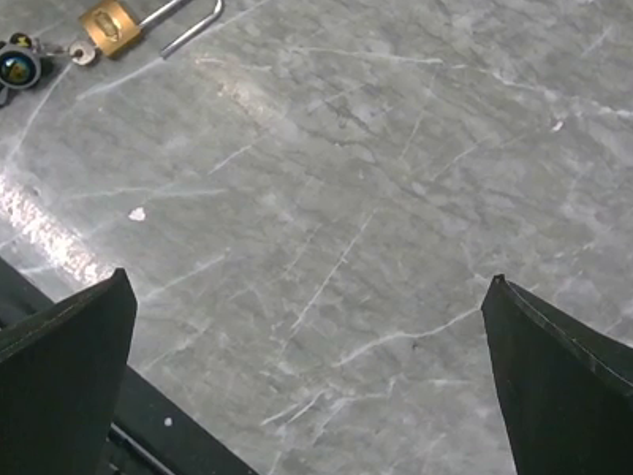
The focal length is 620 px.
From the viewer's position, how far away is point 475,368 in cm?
37.6

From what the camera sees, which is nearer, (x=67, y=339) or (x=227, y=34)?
(x=67, y=339)

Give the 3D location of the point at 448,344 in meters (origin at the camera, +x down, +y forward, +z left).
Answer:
(0.064, 0.376, -0.080)

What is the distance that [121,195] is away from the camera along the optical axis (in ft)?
1.247

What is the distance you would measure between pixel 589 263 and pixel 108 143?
0.997 ft

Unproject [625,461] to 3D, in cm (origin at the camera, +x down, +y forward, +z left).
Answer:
(2.8, 7.9, -3.9)

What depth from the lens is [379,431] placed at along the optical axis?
0.374 meters

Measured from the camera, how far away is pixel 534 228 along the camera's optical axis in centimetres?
37.9

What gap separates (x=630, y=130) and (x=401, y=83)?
0.147 m

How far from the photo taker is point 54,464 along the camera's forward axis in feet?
0.363

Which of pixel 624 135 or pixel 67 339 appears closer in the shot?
pixel 67 339

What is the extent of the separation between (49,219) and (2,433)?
31.1 cm

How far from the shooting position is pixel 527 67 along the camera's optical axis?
38.3 cm

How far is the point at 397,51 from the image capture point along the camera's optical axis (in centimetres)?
38.3

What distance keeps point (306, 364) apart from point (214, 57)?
0.643 ft

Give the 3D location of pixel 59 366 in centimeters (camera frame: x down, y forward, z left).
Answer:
(2.3, 11.2, 4.6)

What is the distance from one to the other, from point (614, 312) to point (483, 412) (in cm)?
10.1

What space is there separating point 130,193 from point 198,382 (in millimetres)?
121

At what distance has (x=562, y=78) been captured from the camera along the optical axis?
0.382 meters

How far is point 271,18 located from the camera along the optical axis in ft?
1.261

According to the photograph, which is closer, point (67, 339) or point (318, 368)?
point (67, 339)
